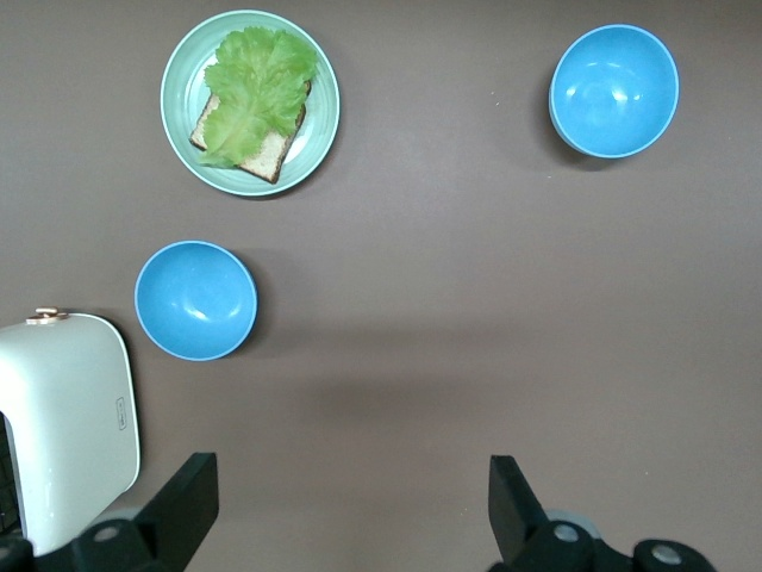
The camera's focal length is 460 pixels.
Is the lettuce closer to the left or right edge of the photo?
Left.
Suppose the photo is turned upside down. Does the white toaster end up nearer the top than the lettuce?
Yes.
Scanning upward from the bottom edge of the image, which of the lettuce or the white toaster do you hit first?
The white toaster.
